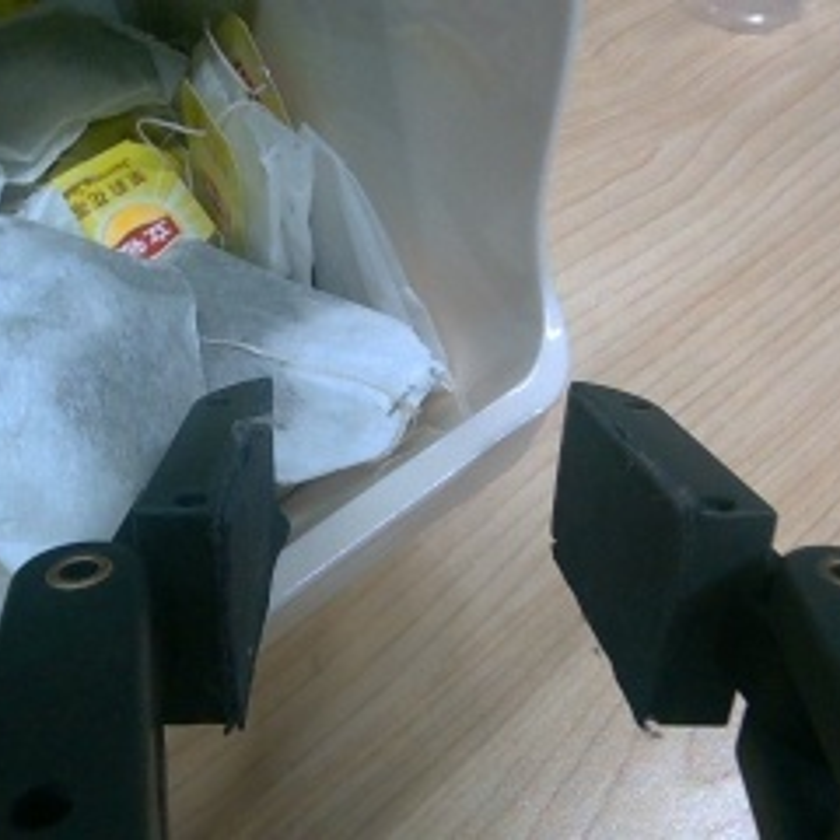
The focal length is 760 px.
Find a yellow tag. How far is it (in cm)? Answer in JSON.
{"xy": [131, 201], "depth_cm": 14.8}
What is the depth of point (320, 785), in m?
0.15
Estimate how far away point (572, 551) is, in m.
0.10
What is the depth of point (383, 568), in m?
0.17
